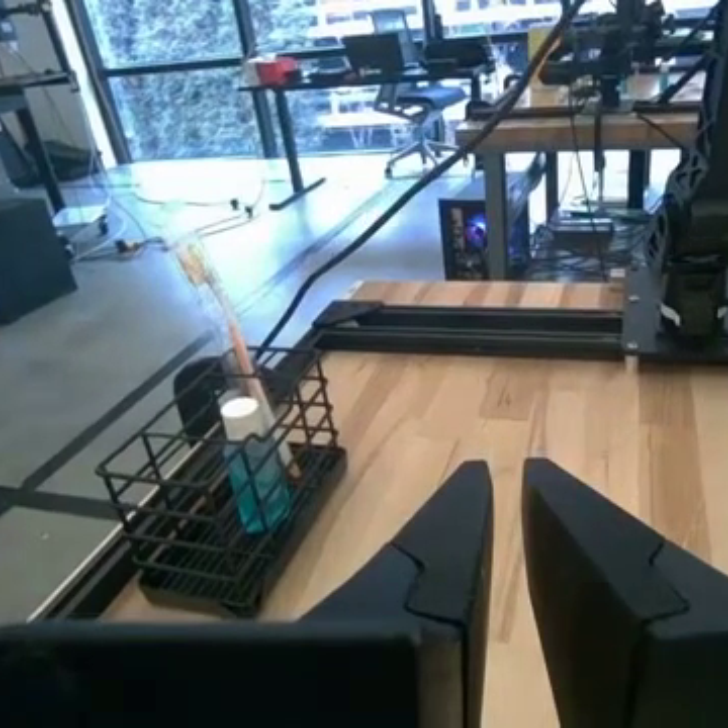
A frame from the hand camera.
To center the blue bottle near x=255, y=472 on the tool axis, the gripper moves 5.0 inches left and 5.3 inches down.
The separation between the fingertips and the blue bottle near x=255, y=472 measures 12.2 inches.
